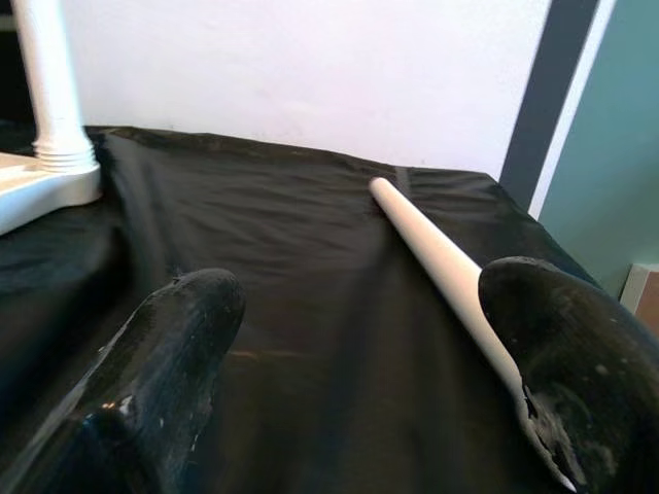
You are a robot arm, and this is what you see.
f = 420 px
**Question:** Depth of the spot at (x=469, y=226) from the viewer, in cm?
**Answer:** It's roughly 43.2 cm from the lens.

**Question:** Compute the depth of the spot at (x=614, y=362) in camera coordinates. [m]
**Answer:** Roughly 0.060 m.

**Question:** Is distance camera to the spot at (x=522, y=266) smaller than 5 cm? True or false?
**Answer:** false

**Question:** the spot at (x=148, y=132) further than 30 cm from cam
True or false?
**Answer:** true

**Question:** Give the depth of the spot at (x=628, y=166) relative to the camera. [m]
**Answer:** The depth is 0.712 m.

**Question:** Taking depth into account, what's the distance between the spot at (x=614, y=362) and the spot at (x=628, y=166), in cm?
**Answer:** About 82.1 cm.

